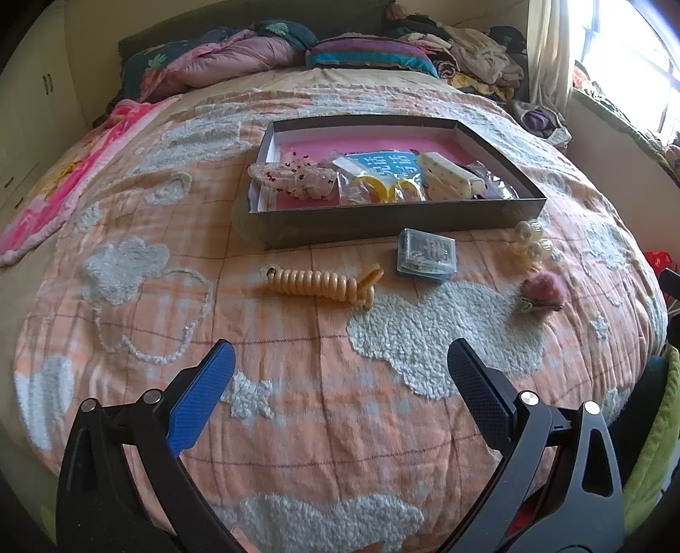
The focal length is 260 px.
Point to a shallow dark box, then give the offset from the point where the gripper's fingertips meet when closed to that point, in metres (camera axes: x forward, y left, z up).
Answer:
[383, 217], offset (0.073, -0.035, 0.077)

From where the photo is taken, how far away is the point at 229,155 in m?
0.329

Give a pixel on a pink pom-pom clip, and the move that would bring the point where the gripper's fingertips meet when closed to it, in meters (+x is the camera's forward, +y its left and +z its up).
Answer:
[542, 292], offset (0.036, -0.167, 0.017)

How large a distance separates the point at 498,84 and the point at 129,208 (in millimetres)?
1992

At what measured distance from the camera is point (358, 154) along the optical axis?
1.053 feet

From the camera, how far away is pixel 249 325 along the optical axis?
171mm

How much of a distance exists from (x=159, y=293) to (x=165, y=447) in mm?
174

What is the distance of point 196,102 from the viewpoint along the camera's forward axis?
0.665 m

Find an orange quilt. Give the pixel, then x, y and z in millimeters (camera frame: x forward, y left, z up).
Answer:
[298,404], at (142, 25, -80)

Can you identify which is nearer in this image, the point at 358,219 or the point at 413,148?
the point at 358,219

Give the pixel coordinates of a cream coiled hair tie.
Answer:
(319, 283)

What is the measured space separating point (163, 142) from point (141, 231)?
0.318 meters

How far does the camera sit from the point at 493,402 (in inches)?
2.63

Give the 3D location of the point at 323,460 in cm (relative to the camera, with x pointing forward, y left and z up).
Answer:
(12.3, 0.9, -11.1)

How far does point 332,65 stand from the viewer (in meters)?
0.889

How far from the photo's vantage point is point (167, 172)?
0.970 feet

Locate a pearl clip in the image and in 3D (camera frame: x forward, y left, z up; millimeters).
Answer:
[529, 245], at (197, -177, 24)

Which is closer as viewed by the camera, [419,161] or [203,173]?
[419,161]

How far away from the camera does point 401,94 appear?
577 millimetres

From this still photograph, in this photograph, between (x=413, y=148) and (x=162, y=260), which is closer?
(x=162, y=260)

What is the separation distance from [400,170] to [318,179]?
12.3 cm

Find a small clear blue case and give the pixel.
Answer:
[427,254]

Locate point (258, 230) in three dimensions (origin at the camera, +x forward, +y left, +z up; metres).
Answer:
(0.199, 0.064, 0.032)
